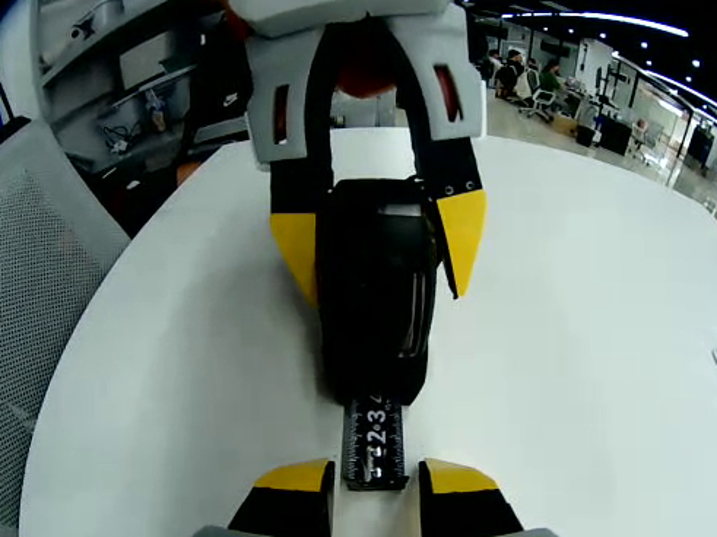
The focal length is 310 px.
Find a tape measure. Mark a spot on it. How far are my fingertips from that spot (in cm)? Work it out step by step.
Where the fingertips would meet: at (376, 456), depth ≈ 12.5 cm
Tape measure: at (374, 445), depth ≈ 12.0 cm
Forward = object depth - fingertip depth = 12.0 - 12.5 = -0.5 cm
Right of the fingertips ≈ -0.1 cm
Down from the fingertips ≈ -0.8 cm
Distance = √(forward² + right² + down²) = √((-0.5)² + (-0.1)² + (-0.8)²) = 0.9 cm
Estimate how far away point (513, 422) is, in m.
0.136
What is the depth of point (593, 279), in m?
0.203
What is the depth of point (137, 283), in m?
0.209
